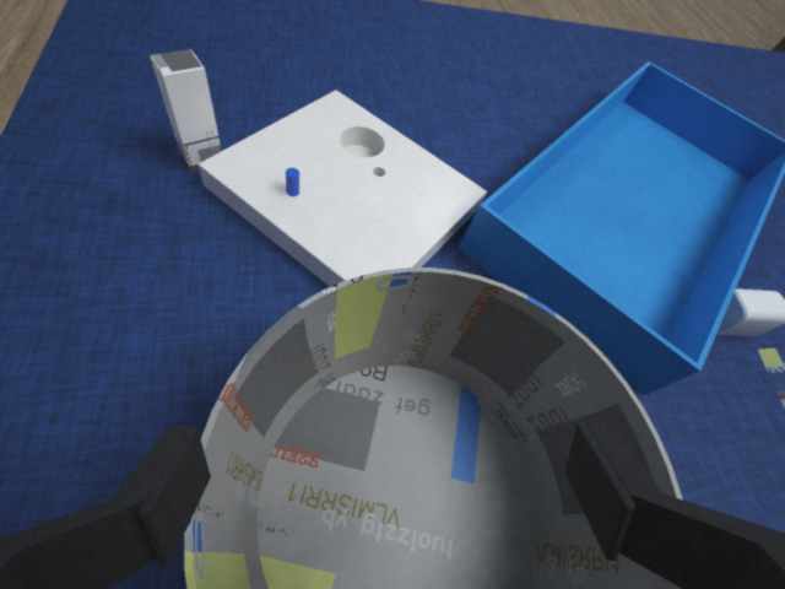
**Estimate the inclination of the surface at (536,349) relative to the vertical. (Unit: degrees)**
about 5°

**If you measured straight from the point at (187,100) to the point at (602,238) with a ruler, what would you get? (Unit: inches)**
about 12 inches

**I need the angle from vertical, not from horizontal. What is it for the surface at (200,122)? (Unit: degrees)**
about 0°

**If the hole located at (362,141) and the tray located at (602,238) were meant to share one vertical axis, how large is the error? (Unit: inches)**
about 9 inches

